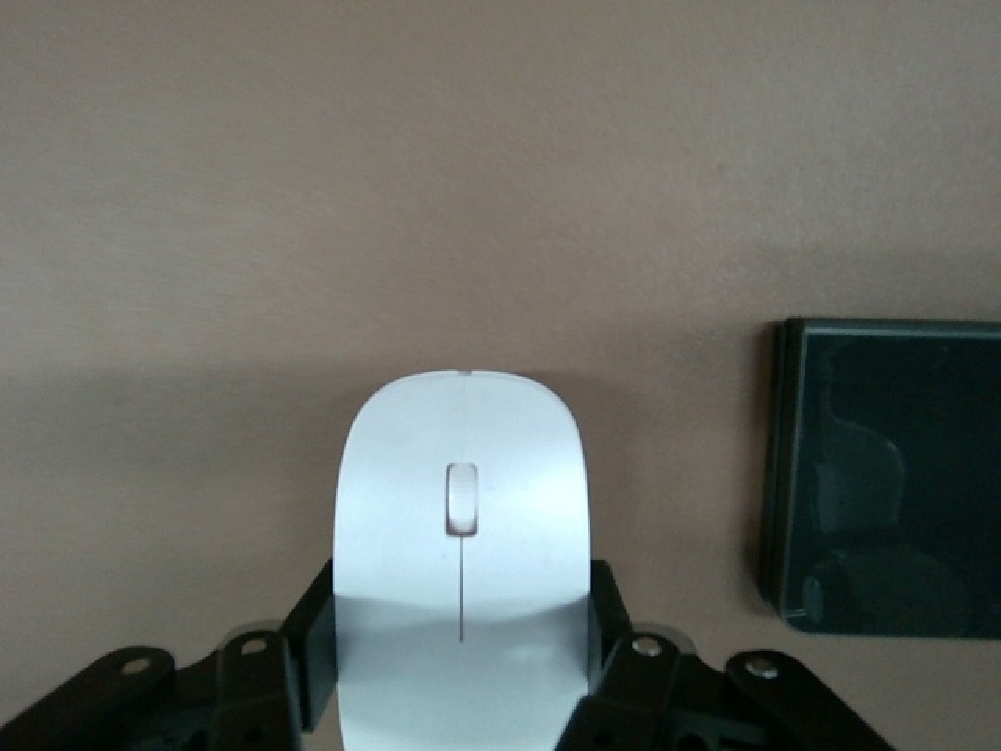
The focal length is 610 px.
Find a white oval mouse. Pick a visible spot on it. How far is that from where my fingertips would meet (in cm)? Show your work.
Where the fingertips would meet: at (467, 611), depth ≈ 16.4 cm
White oval mouse: at (463, 532), depth ≈ 12.9 cm
Ahead = object depth - fingertip depth = 12.9 - 16.4 = -3.5 cm
Right of the fingertips ≈ 0.1 cm
Down from the fingertips ≈ -3.0 cm
Straight-line distance = sqrt(ahead^2 + right^2 + down^2) = sqrt((-3.5)^2 + 0.1^2 + (-3.0)^2) = 4.6 cm
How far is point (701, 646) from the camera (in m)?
0.174
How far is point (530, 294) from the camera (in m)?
0.164
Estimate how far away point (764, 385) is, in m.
0.165
